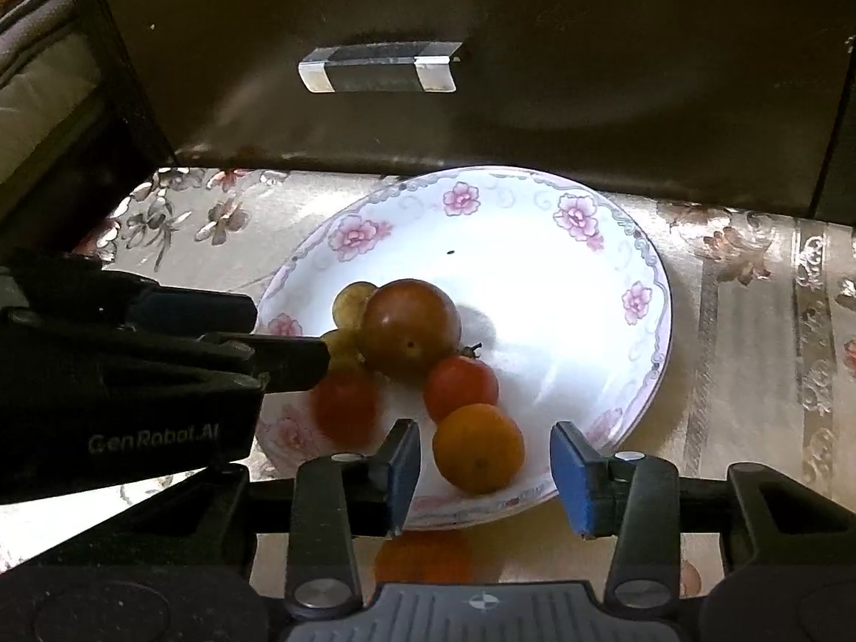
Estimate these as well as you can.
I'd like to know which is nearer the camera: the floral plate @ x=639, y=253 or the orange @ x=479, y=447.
That's the orange.
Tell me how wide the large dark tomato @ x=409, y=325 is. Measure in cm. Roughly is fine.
About 4 cm across.
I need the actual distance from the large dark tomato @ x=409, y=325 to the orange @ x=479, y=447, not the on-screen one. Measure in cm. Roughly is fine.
That's roughly 6 cm.
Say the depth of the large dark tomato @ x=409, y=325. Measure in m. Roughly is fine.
It's 0.21 m away.
